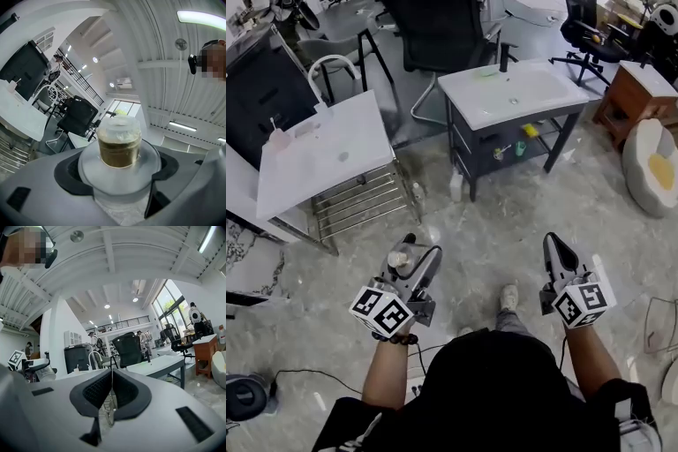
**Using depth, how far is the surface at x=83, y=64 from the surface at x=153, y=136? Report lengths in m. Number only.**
8.02

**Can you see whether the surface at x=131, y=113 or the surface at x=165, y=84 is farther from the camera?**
surface at x=131, y=113

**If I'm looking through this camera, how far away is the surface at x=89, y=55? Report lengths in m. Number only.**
4.91

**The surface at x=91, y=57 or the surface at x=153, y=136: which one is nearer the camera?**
surface at x=153, y=136

